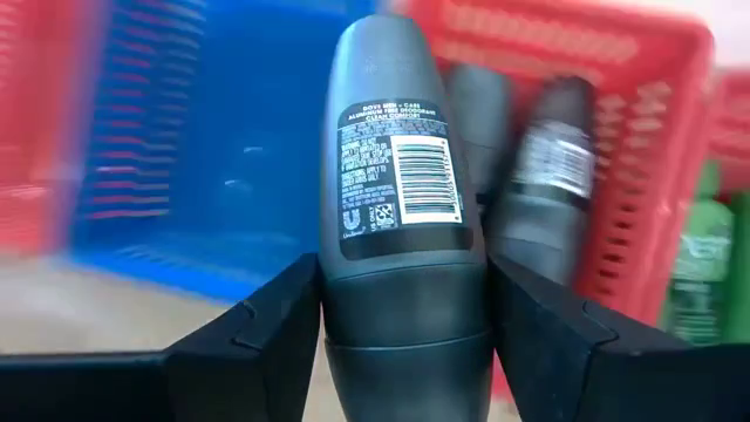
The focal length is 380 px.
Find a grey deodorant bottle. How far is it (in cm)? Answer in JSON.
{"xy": [402, 245], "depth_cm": 8.3}
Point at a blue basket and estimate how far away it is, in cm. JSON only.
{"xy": [196, 222], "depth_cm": 20.5}
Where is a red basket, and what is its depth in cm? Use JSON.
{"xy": [641, 53], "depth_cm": 14.5}
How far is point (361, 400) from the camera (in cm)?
8.3
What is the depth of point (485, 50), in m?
0.16
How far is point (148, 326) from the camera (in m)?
0.21
